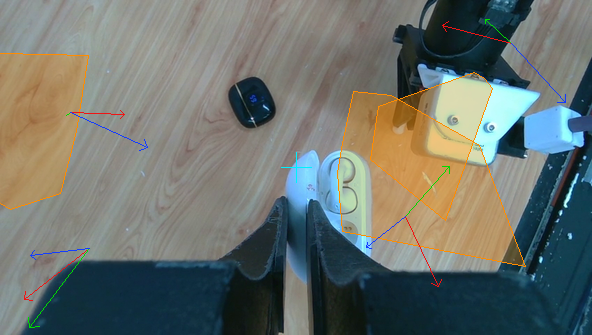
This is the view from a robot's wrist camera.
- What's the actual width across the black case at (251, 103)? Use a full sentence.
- The real width of the black case at (251, 103) is roughly 4.5 centimeters.
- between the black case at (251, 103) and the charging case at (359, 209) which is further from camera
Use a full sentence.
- Between the charging case at (359, 209) and the black case at (251, 103), the one that lies farther from the camera is the black case.
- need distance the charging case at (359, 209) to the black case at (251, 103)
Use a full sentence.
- Taking depth into account, the charging case at (359, 209) and the black case at (251, 103) are 21.5 centimeters apart.
